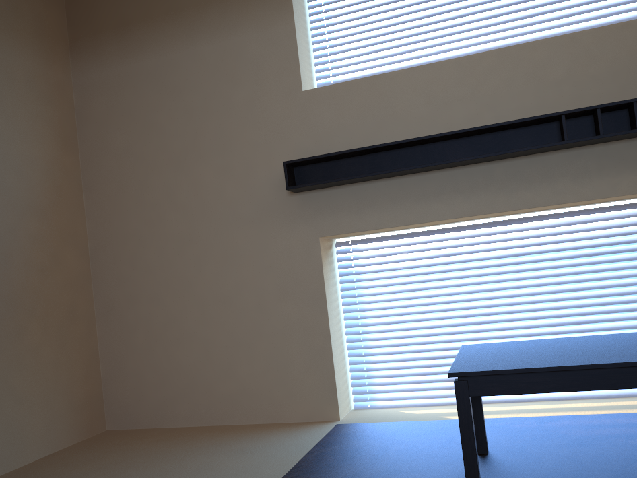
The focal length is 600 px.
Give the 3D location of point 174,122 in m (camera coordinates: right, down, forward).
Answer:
(-1.20, -0.97, 4.97)

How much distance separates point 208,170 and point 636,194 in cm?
315

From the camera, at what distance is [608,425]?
11.8 ft

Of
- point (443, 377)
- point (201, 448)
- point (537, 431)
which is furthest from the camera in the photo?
point (443, 377)

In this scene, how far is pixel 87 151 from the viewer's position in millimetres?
5217

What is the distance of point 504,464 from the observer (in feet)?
10.1

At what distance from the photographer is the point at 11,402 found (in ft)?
13.7

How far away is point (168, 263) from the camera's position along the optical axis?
195 inches

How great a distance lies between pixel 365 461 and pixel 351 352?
1.47 m

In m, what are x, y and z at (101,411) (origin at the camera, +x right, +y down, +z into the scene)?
(-1.85, 1.47, 5.04)

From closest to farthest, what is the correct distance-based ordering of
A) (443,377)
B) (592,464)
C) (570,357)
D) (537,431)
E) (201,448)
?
(570,357)
(592,464)
(537,431)
(201,448)
(443,377)

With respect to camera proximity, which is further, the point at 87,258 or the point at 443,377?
the point at 87,258

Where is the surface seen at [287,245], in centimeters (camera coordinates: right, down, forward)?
(-24, 5, 464)

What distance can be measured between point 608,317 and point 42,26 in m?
5.02

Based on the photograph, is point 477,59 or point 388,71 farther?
point 388,71

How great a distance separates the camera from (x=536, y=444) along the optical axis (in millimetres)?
3365

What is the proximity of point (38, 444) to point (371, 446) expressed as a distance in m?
2.49

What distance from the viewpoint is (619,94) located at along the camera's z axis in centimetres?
397

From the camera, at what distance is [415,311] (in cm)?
467

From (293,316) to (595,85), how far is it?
268cm

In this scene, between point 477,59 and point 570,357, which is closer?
point 570,357

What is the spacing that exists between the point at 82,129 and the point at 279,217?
201 cm

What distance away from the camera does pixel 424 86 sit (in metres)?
4.36
